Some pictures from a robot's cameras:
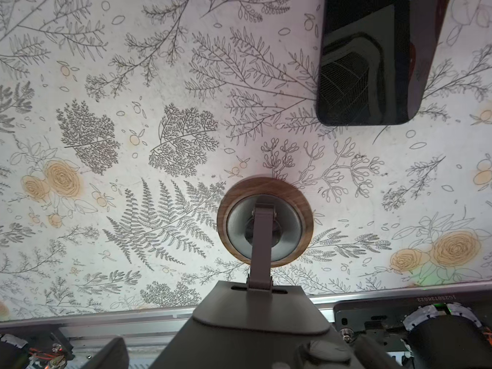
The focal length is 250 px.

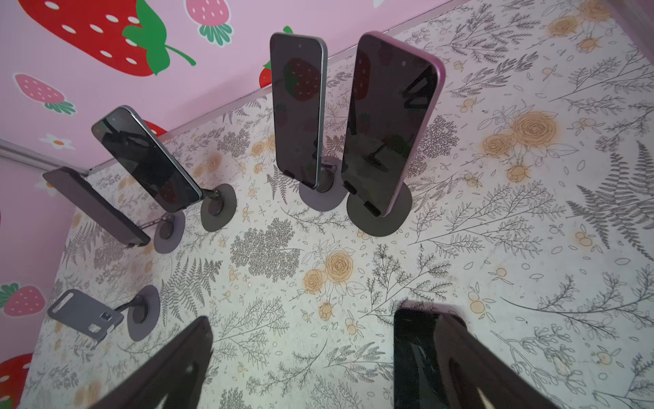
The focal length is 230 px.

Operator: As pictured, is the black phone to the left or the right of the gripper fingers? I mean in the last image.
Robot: Left
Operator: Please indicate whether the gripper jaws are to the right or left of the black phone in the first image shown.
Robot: Left
